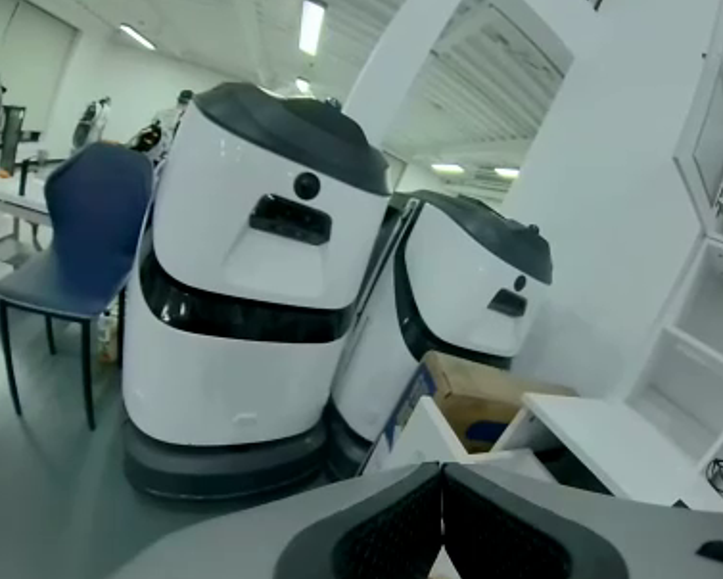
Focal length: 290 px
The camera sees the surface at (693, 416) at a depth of 40.1 centimeters.
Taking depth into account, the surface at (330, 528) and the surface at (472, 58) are 306.4 centimeters apart.
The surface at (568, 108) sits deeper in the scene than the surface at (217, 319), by 58.6 centimeters.
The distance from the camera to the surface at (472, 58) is 208.8 centimeters.
